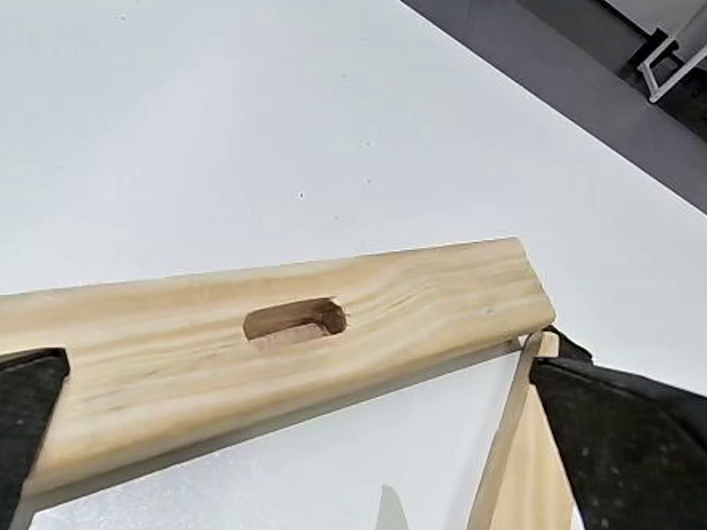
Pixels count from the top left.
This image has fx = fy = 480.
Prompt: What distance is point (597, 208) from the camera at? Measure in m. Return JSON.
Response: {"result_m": 0.327}

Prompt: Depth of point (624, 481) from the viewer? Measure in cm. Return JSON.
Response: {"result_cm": 7.3}

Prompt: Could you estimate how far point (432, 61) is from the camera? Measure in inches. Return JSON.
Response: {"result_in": 13.1}

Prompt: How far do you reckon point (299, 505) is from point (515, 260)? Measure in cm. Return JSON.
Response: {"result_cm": 13.9}

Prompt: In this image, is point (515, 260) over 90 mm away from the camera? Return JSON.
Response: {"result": true}

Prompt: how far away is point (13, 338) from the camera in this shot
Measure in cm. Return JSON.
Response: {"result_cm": 8.7}

